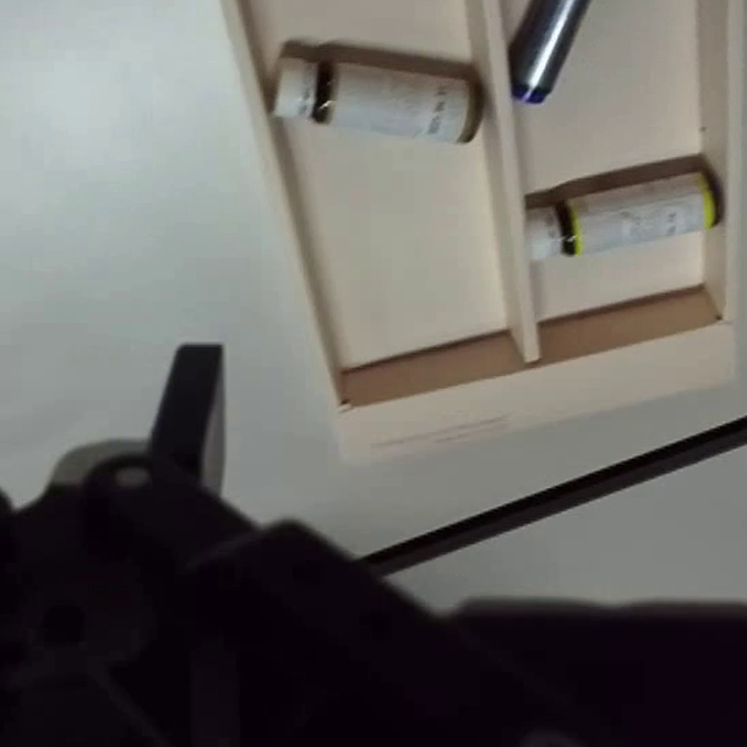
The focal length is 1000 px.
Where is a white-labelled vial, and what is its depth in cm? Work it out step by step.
Pixel: (639, 213)
Edge pixels: (526, 238), (714, 198)
Size in pixels = sqrt((714 - 526)^2 + (238 - 198)^2) = 192 px
Physical size ≈ 7.6 cm
Depth = focal length * physical size / size in pixels = 1000 * 7.6 / 192 = 39.6 cm
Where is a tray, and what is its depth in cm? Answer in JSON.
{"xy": [544, 385], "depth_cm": 45.2}
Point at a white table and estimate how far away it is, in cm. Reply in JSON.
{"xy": [4, 49], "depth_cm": 38.1}
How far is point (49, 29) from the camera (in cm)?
37.7
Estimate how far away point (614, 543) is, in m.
0.55
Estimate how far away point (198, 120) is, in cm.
40.2
